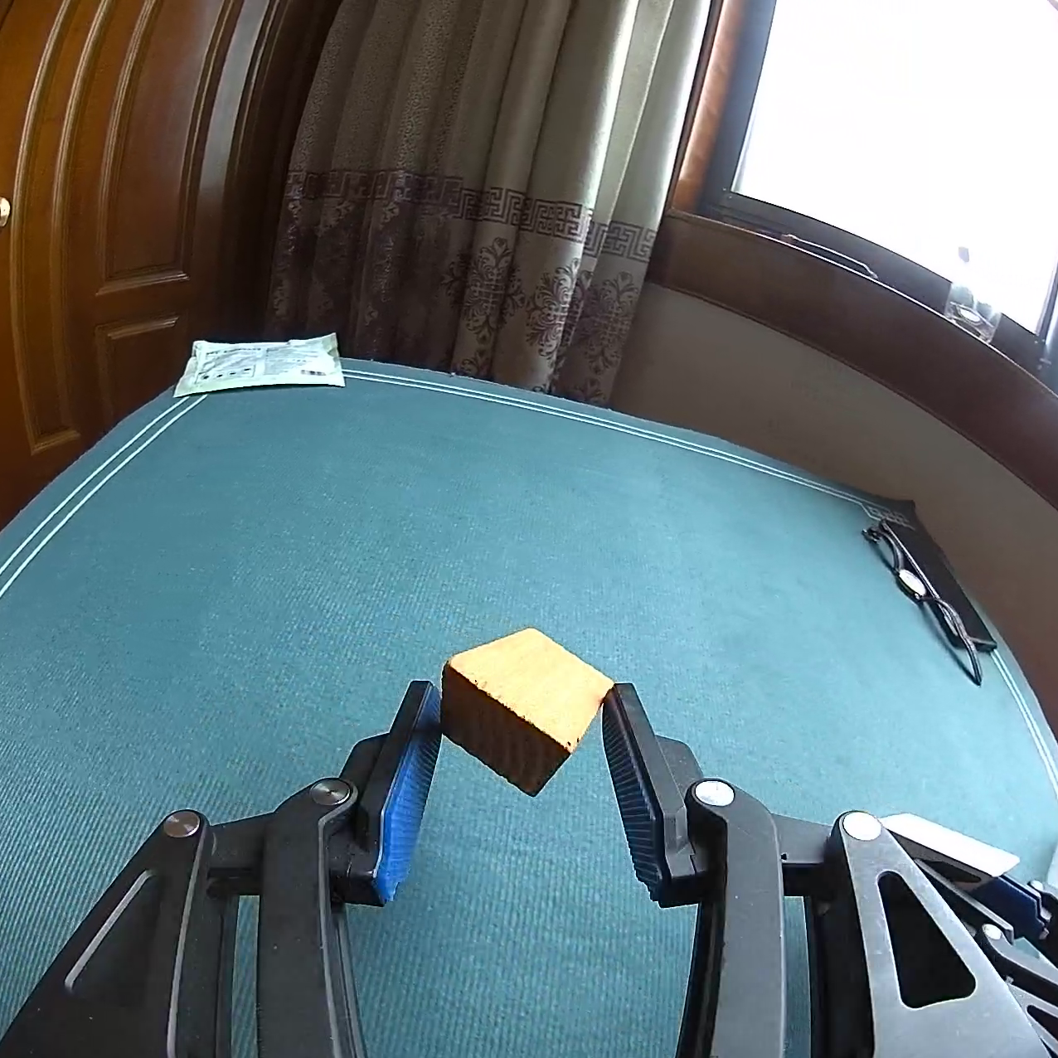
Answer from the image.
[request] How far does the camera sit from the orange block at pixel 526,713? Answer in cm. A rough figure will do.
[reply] That's 9 centimeters.
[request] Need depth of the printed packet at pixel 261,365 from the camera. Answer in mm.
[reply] The depth is 376 millimeters.
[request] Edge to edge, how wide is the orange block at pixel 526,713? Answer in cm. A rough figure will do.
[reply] About 3 centimeters, judging by the image.
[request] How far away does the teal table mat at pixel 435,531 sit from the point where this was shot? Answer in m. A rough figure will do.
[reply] 0.27 meters or so.
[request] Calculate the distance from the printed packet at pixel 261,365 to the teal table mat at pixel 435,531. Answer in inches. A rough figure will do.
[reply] About 10 inches.
